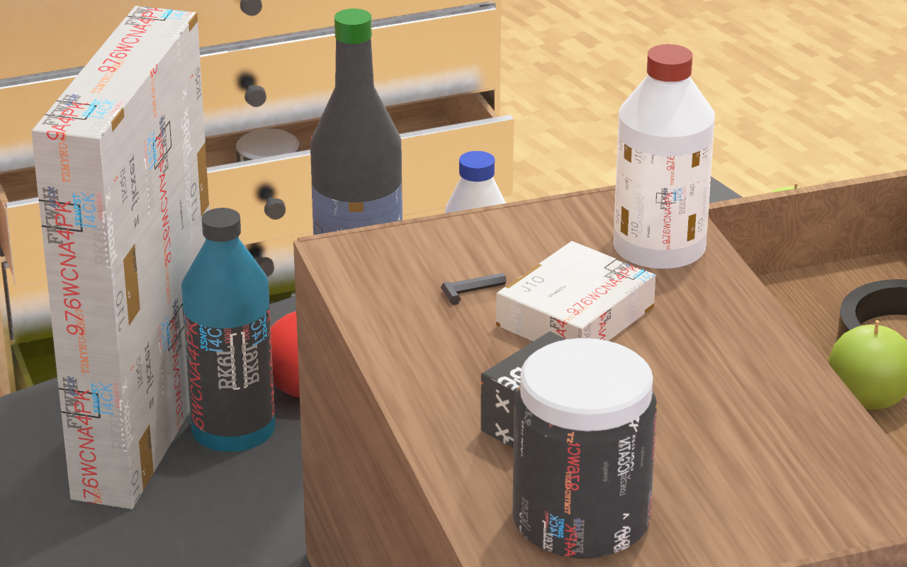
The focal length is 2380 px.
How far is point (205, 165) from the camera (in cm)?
192.5
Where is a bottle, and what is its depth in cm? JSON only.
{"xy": [664, 165], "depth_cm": 158.9}
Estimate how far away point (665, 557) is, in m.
1.368
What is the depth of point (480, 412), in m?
1.488
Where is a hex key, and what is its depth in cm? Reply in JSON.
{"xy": [471, 285], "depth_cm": 160.4}
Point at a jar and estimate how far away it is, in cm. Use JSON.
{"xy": [584, 448], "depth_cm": 131.7}
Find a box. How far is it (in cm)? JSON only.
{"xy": [575, 296], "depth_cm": 155.3}
